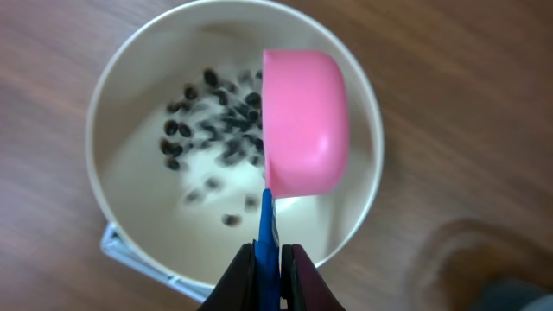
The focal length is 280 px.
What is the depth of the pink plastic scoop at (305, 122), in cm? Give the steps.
Physical size ~ 3.4 cm
Endpoints: (262, 124), (347, 122)
Size in the image = sqrt((347 - 262)**2 + (124 - 122)**2) = 85 px
Depth = focal length * physical size / size in the image = 280 * 3.4 / 85 = 11.2 cm
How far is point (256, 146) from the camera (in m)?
0.22
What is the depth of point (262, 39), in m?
0.18
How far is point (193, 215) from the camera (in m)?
0.21
